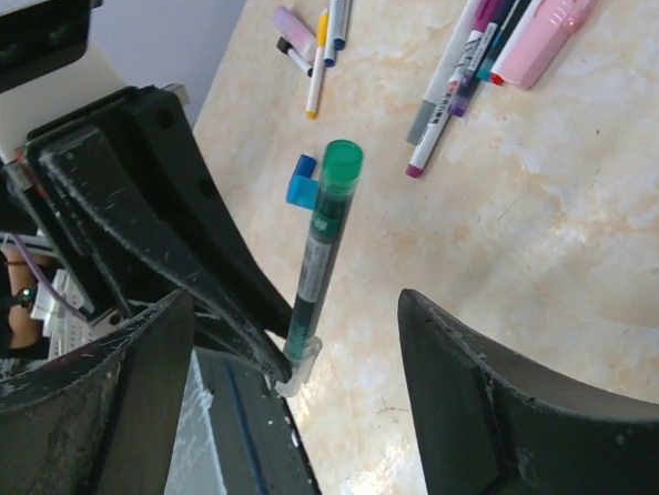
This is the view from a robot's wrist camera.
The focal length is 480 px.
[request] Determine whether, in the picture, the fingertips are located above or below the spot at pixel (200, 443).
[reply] Above.
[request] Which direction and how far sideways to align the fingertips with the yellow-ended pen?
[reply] Right: 0.8 inches.
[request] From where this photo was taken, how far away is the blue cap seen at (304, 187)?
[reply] 16.3 inches.
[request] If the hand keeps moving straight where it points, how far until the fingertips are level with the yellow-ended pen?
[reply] 15.3 inches.
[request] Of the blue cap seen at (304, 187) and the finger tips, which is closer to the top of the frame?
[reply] The blue cap seen at (304, 187).
